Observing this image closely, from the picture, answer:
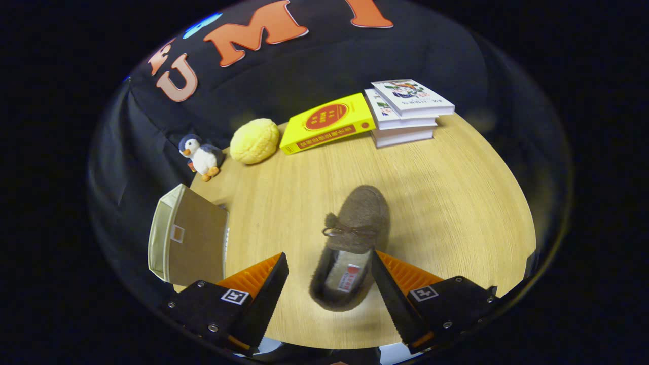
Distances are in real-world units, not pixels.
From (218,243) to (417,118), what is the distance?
1.978ft

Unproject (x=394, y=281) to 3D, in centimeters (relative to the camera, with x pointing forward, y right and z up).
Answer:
(8.9, 4.3, -7.1)

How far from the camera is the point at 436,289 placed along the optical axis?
0.06 metres

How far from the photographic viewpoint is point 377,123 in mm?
353

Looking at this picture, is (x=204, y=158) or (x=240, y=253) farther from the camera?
(x=204, y=158)

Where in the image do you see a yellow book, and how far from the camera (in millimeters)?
(327, 124), 405 millimeters

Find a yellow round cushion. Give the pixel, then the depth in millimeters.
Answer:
[254,141], 421 millimeters

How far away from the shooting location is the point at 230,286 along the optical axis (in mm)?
76

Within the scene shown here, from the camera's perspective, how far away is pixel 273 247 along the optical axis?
318 millimetres

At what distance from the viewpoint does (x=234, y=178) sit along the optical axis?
493mm

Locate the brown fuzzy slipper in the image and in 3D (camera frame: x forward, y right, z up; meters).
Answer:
[355,238], at (0.199, 0.032, -0.071)

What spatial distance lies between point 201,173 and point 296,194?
0.48 m

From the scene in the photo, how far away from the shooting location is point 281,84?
500mm

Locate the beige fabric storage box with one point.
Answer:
[187,238]

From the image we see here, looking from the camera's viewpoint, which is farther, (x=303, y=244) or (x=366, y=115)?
(x=366, y=115)

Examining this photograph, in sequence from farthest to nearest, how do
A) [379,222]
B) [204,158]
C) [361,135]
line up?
[204,158]
[361,135]
[379,222]

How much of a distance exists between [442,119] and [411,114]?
17.2 cm

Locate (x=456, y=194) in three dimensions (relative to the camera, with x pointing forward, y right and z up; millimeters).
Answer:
(263, 251, -14)

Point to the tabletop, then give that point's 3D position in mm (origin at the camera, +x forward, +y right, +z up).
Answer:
(456, 203), at (255, 246, -31)

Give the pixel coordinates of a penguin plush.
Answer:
[202, 156]

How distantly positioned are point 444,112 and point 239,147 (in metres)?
0.57

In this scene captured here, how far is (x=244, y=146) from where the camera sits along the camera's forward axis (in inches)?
16.55

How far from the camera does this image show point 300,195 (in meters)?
0.37
